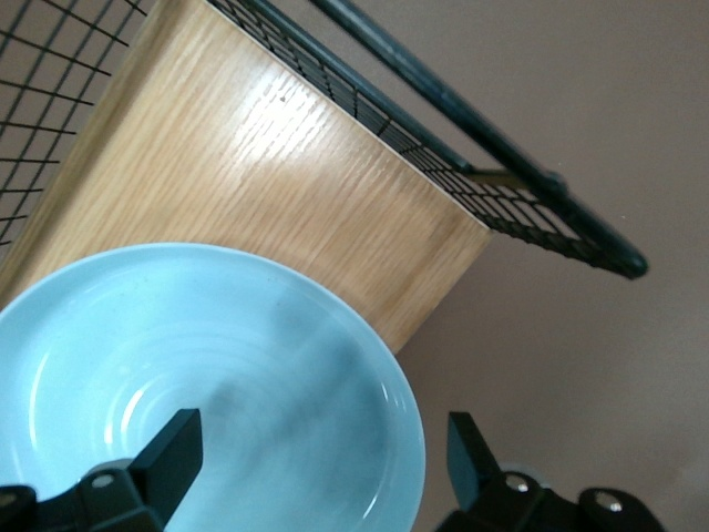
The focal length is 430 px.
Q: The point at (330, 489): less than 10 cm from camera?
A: No.
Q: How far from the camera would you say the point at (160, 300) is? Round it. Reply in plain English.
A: From the viewpoint of this photo, the point at (160, 300) is 17 cm away.
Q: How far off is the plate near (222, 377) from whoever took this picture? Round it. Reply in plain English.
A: Relative to the camera, the plate near (222, 377) sits at a depth of 18 cm.
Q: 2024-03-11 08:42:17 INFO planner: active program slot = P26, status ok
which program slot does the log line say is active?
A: the active program slot is P26.
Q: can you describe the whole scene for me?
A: a round, glossy light blue dish fills the lower left, with a light wood-grain board behind it. dark wire mesh with a thick rim runs along the top, and the background is a plain brownish grey. two black gripper fingers with metal screws poke in from the bottom.
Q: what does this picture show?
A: a shiny light blue dish in front of a light wood surface, with black wire mesh around it and a gripper's black fingers at the bottom.
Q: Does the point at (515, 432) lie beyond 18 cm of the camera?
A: Yes.
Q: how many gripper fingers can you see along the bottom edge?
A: two
